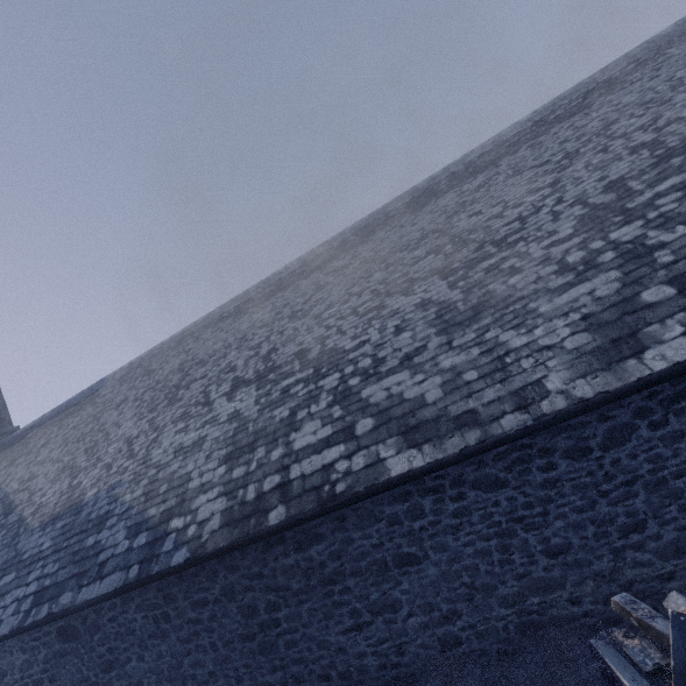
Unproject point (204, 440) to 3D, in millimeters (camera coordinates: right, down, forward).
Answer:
(-3103, 2184, 8271)

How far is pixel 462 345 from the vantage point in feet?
20.6

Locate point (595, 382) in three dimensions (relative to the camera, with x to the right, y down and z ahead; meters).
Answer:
(3.11, 0.49, 4.65)

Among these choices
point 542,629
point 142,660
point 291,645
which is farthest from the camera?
point 142,660

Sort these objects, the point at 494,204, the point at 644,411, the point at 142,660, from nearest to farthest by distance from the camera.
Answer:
the point at 644,411 → the point at 142,660 → the point at 494,204

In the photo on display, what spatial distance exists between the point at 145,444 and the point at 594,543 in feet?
31.5

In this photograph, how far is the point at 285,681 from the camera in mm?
5884

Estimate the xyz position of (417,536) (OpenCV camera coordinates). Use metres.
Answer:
(1.06, 2.75, 5.32)

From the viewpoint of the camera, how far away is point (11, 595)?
323 inches

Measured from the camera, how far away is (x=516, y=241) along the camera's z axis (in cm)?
745

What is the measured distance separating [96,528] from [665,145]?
1394cm

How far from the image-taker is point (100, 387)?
48.9 feet

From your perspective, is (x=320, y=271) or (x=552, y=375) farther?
(x=320, y=271)

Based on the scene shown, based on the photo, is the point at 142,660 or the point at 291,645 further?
the point at 142,660

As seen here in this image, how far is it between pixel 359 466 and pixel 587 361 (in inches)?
135

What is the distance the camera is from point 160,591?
656 centimetres

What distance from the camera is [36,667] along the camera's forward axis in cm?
741

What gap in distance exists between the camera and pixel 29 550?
29.8 feet

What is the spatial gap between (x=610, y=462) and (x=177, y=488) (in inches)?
296

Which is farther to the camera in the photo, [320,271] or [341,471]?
[320,271]

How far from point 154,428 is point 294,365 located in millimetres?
4552

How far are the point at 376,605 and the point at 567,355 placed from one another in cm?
449

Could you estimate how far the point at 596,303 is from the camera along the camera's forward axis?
17.8 feet
